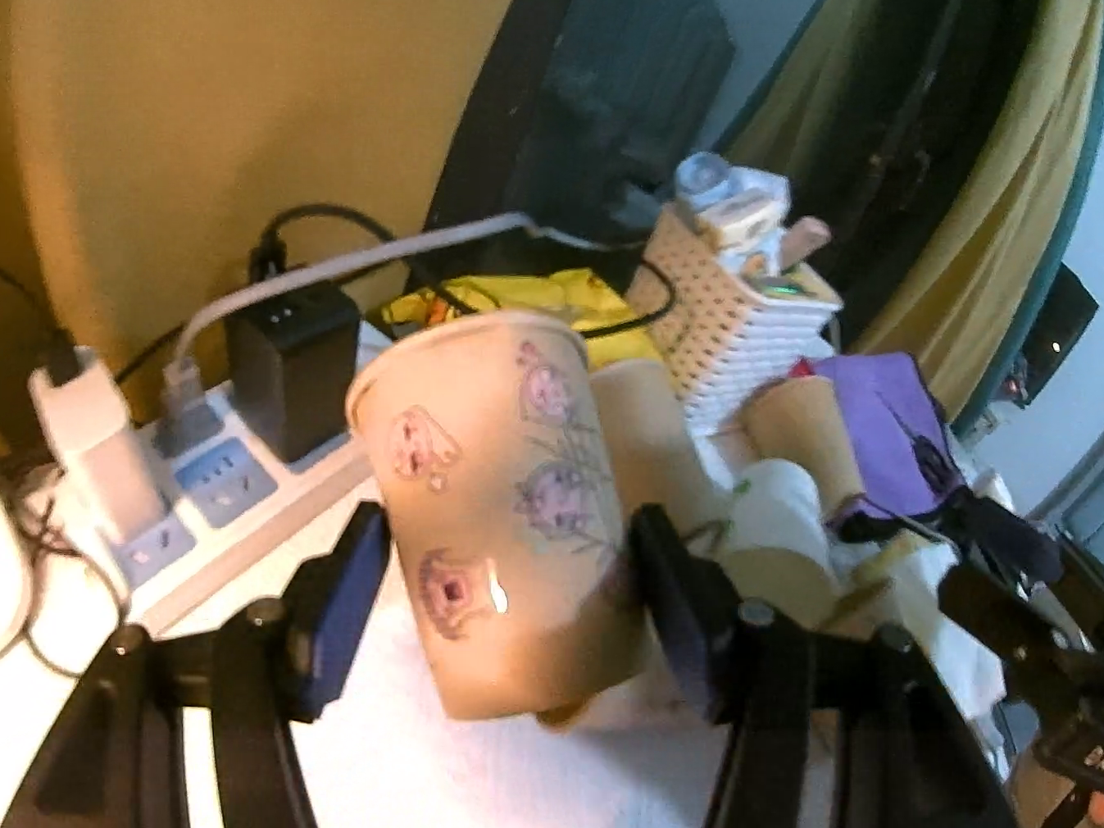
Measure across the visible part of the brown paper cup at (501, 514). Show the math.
True size: about 5.1 cm
Edges: (395, 539), (615, 489)
Apparent size = sqrt((615 - 395)^2 + (539 - 489)^2) = 226 px
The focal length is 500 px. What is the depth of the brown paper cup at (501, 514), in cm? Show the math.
Distance from the camera = focal length * true size / apparent size = 500 * 5.1 / 226 = 11.3 cm
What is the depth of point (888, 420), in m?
0.336
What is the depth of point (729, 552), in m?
0.188
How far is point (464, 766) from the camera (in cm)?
14.9
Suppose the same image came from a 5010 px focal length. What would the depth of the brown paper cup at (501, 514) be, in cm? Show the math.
Distance from the camera = focal length * true size / apparent size = 5010 * 5.1 / 226 = 113.1 cm
